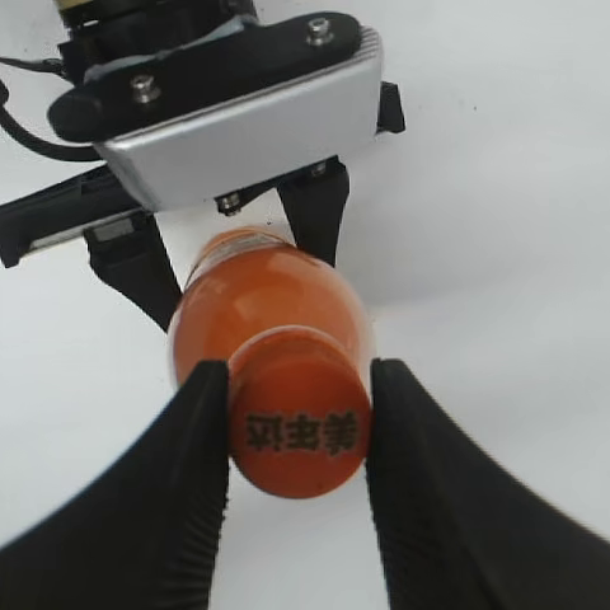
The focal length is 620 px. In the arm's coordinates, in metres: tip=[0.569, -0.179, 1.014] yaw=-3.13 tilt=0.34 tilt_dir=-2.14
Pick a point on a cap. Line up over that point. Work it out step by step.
Cap: pixel (298, 430)
Where the gripper would land: (301, 412)
Gap right in the picture ≈ -0.002 m
Gap up in the picture ≈ -0.002 m
Picture right, in the arm's axes = (cos(yaw), sin(yaw)) = (cos(-3.13), sin(-3.13)) = (-1.000, -0.012)
Picture up, in the arm's axes = (-sin(yaw), cos(yaw)) = (0.012, -1.000)
Move = gap right * picture right + gap up * picture up = -0.002 * (-1.000, -0.012) + (-0.002) * (0.012, -1.000) = (0.002, 0.002) m
New position = tip + move = (0.569, -0.179) + (0.002, 0.002) = (0.571, -0.177) m
Length of the move = sqrt(0.002^2 + 0.002^2) = 0.003 m
Lined up before moving (within 0.02 m)? 0.003 < 0.02, so yes
